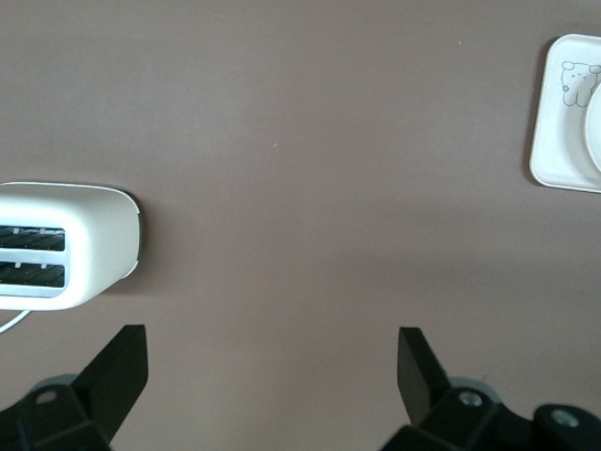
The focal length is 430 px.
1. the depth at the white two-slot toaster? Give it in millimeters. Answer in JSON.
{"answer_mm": 483}
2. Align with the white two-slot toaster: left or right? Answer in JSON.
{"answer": "left"}
